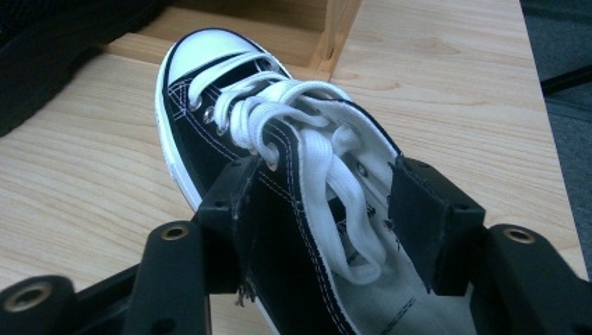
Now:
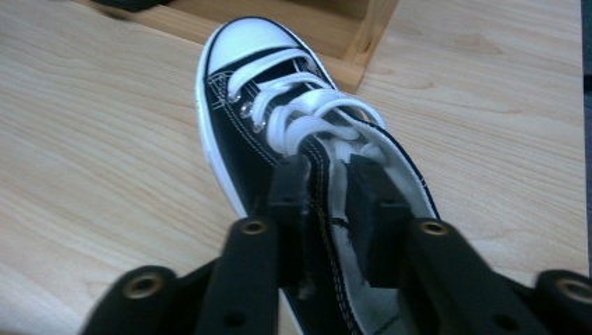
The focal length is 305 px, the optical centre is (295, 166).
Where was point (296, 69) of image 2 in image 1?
[258, 69]
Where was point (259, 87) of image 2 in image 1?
[220, 90]
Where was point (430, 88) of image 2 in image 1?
[397, 88]
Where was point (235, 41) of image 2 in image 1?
[193, 51]
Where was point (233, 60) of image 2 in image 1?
[193, 69]
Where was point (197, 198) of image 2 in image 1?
[163, 219]
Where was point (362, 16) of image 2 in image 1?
[322, 28]
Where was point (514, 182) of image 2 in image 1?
[492, 168]
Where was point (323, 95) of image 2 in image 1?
[287, 86]
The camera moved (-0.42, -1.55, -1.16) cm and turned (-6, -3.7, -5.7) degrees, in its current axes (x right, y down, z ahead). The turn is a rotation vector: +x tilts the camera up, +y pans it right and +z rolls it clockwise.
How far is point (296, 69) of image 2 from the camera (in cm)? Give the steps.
In image 1: (258, 69)
Lens distortion: small
With the camera's turn undone = (258, 69) rotated by (6, 3.7, 5.7) degrees = (289, 31)
Disparity in y = 31 - 69 = -38 px
Pixels from centre = 31 - 166 = -135 px
Depth = (focal length * move down - pixels from centre * move ahead) / disparity = (305 * (-1.55) - (-135) * (-1.16)) / (-38) = (-472.75 - 156.6) / (-38) = -629.35 / (-38) = 16.6 cm
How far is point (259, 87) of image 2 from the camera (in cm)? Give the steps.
In image 1: (220, 90)
Lens distortion: small
With the camera's turn undone = (220, 90) rotated by (6, 3.7, 5.7) degrees = (248, 50)
Disparity in y = 50 - 87 = -37 px
Pixels from centre = 50 - 166 = -116 px
Depth = (focal length * move down - pixels from centre * move ahead) / disparity = (305 * (-1.55) - (-116) * (-1.16)) / (-37) = (-472.75 - 134.56) / (-37) = -607.31 / (-37) = 16.4 cm
